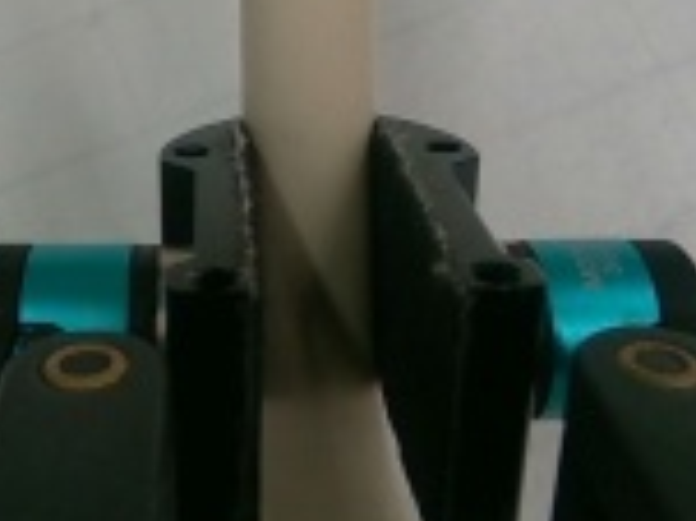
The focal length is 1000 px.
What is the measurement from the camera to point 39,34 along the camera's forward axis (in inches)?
5.51

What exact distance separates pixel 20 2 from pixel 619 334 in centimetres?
10.2

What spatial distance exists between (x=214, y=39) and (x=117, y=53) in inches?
0.56

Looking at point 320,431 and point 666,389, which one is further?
point 320,431

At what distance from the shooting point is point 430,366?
87mm

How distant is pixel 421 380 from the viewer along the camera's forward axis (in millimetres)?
90

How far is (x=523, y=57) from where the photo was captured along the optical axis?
0.15 meters

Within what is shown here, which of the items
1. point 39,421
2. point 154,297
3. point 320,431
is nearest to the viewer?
point 39,421

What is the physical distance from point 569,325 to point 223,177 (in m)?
0.03

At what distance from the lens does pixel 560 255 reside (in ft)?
0.29

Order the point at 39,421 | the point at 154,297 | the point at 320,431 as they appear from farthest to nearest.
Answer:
the point at 320,431 → the point at 154,297 → the point at 39,421

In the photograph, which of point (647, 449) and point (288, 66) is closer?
point (647, 449)

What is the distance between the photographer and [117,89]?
0.14m

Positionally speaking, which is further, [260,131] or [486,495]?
[260,131]

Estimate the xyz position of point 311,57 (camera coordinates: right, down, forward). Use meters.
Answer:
(-0.004, -0.021, 0.102)

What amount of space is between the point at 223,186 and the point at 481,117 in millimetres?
61

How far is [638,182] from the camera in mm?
145

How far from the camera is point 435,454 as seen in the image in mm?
86

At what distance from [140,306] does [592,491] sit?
3.8 centimetres

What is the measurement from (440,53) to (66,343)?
88mm

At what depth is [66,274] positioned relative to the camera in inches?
3.33

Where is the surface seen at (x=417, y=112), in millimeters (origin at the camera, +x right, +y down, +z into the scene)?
(9, -21, 143)

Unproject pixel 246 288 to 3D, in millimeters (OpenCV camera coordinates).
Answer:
(-8, 2, 77)
